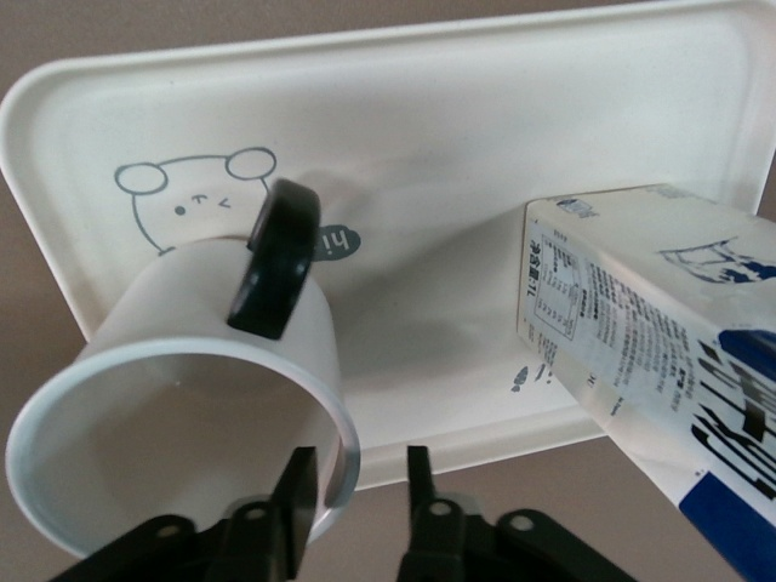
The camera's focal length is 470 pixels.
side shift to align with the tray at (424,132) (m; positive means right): 0.023
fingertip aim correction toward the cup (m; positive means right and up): (-0.080, 0.009)
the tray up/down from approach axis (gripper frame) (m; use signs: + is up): 0.125
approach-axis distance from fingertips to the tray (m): 0.034
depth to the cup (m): 0.198
